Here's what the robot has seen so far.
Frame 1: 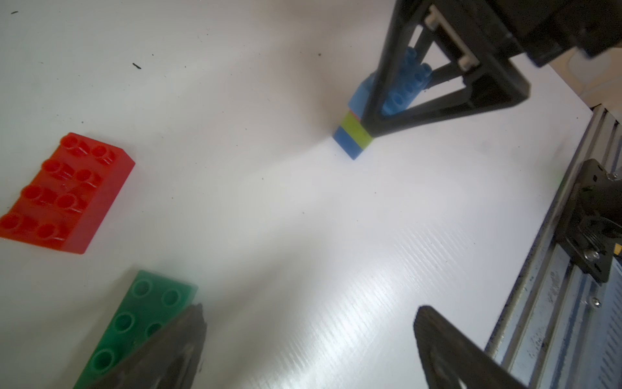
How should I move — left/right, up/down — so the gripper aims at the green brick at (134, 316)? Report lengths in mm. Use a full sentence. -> To center the green brick at (134, 316) on the tool axis, the gripper moves 93 mm to the left and 19 mm down.
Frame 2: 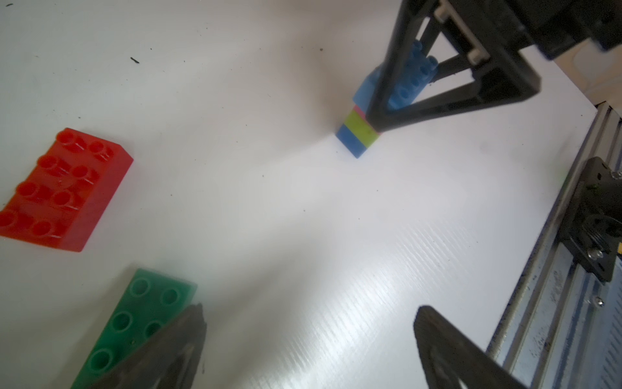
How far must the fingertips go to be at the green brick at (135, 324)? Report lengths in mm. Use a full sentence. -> The distance separating the green brick at (135, 324) from the fingertips is 93 mm.
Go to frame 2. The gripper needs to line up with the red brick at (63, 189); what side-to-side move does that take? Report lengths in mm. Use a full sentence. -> To be in line with the red brick at (63, 189), the fingertips should slide 138 mm to the left.
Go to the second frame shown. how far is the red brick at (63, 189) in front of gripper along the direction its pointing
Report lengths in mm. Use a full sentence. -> Projected onto the approach axis, the distance from the fingertips to the red brick at (63, 189) comes to 47 mm.
